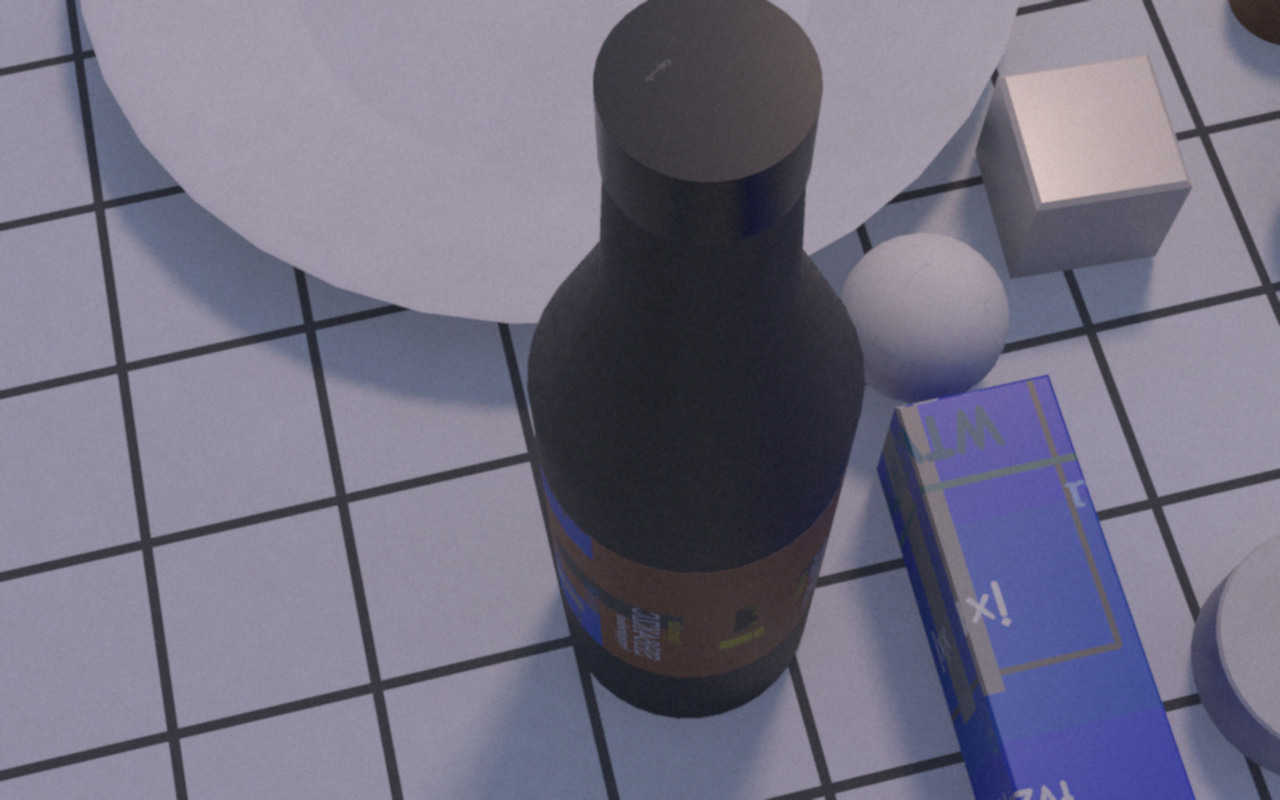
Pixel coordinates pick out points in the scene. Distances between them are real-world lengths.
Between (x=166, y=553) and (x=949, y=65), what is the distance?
24.1 cm

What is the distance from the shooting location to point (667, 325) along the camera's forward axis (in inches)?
10.61

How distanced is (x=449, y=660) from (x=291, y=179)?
13.5 cm

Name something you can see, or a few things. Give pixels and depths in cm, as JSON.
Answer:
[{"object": "ball", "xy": [926, 316], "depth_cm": 43.2}]

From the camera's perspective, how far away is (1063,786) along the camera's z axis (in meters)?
0.387

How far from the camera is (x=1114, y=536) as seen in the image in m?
0.453

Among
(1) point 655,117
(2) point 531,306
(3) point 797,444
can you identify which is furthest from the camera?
(2) point 531,306

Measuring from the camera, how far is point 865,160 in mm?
475

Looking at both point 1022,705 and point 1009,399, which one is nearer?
point 1022,705

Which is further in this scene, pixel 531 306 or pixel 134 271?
pixel 134 271

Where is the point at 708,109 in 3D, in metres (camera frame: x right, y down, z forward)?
(0.009, -0.038, 0.234)

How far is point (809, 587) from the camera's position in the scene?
38.4 centimetres

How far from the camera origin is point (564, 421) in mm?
307

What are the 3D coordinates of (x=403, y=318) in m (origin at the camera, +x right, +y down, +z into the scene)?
(-0.063, -0.022, 0.479)

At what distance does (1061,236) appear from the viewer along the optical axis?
462 mm

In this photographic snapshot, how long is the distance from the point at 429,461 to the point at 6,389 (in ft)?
0.372

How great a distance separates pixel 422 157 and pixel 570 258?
0.184 feet

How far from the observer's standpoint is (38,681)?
1.449 ft
